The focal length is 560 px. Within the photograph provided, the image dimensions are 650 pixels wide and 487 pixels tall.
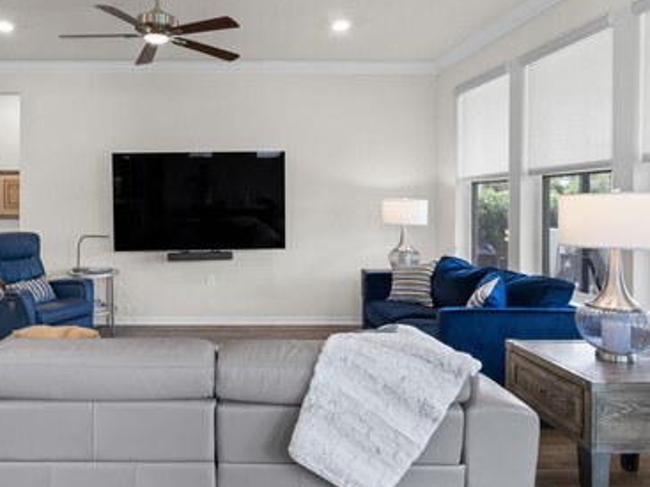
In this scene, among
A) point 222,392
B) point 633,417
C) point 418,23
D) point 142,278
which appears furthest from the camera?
point 142,278

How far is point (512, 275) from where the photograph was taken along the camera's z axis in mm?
3971

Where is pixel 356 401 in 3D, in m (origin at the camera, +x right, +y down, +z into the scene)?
(0.09, 0.48, 1.77)

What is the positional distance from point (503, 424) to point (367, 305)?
3.10 m

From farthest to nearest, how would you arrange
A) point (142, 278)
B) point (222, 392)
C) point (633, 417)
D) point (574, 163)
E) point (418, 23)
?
point (142, 278) > point (418, 23) > point (574, 163) > point (633, 417) > point (222, 392)

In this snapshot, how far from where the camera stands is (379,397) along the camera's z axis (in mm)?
1788

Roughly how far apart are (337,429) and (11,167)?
21.5 feet

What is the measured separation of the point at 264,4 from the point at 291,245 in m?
2.49

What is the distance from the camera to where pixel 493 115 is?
5017 millimetres

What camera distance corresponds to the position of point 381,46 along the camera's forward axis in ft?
17.3

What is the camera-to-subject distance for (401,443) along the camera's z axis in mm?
1769

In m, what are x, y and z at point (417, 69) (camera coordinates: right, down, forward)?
(0.90, -1.78, 5.90)

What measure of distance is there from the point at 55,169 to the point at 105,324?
166 cm

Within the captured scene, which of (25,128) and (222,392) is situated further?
(25,128)

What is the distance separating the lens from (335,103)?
5771 mm

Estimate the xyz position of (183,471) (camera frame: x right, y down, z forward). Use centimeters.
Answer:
(-45, 72, 174)

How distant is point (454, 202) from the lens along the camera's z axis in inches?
224

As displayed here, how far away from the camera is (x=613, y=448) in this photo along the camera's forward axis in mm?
2306

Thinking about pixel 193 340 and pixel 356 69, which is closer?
pixel 193 340

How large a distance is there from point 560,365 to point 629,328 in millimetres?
324

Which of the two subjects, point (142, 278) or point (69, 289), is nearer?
point (69, 289)

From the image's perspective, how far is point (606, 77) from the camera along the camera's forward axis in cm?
365

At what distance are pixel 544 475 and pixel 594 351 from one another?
2.10 feet
